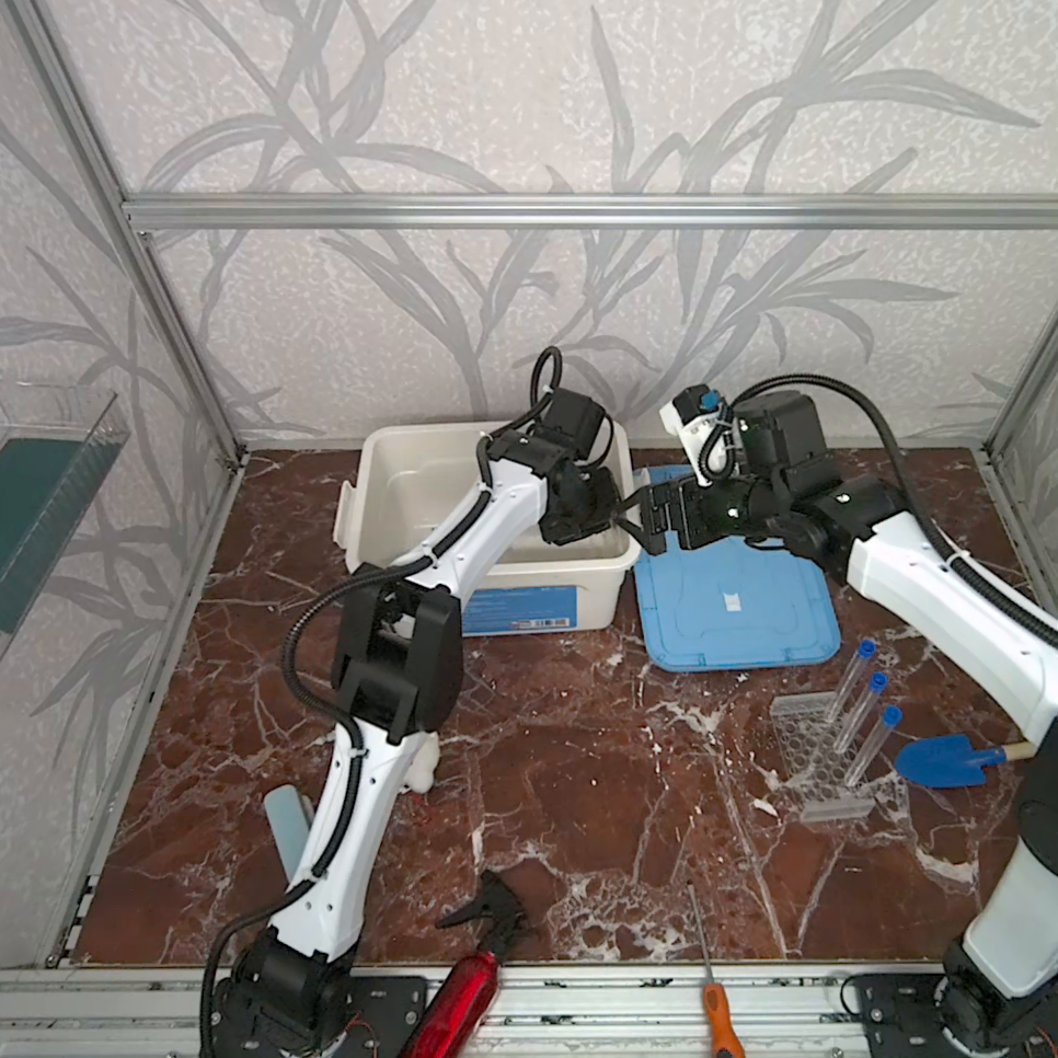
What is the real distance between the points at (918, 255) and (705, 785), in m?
0.721
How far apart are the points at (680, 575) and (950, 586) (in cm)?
54.5
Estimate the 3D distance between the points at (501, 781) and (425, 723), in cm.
29.7
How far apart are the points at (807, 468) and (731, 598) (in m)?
0.422
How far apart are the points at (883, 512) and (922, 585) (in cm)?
7.2
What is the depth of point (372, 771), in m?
0.648
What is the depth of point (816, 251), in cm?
104.0
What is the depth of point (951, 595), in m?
0.540
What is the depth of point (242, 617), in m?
1.045
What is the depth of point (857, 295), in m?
1.090
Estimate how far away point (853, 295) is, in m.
1.088
